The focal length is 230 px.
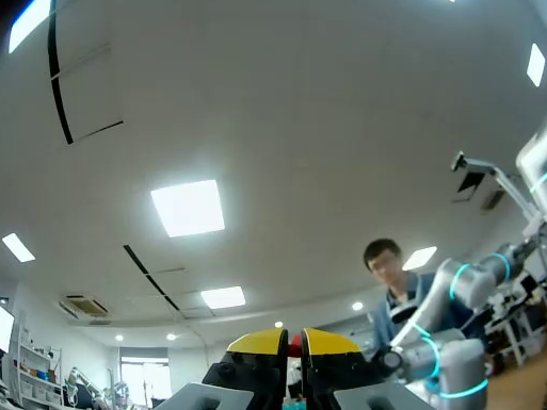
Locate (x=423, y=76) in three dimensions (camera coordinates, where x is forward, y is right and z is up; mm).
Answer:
(1346, 1187, 1136)

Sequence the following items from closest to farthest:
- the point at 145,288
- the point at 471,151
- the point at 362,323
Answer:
the point at 471,151
the point at 145,288
the point at 362,323

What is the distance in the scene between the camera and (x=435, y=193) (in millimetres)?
2448

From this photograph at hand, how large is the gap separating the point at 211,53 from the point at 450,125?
2.25 m

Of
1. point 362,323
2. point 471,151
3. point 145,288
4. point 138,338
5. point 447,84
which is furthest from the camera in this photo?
point 362,323

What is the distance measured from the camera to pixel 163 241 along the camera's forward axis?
2145 mm

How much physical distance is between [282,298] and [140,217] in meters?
2.66

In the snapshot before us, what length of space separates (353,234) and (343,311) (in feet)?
9.65

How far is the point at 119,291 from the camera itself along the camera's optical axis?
2.56 m

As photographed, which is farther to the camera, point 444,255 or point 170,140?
point 444,255

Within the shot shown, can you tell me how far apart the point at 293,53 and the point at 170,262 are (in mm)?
2390

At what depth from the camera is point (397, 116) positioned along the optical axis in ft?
5.36

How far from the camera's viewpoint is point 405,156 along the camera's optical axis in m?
1.96

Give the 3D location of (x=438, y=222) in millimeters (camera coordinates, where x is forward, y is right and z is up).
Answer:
(2979, 2688, -204)

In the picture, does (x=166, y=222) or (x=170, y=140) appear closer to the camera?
(x=170, y=140)

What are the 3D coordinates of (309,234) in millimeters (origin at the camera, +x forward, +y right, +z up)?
(2544, 413, -340)

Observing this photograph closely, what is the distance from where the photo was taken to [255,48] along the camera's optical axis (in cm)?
117.2

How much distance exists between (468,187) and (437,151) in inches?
53.12

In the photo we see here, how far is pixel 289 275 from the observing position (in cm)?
308.9

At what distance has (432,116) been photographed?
1634 millimetres

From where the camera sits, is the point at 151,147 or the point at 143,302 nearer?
the point at 151,147

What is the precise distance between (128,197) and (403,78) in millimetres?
2480

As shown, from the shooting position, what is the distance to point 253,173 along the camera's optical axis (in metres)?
1.85
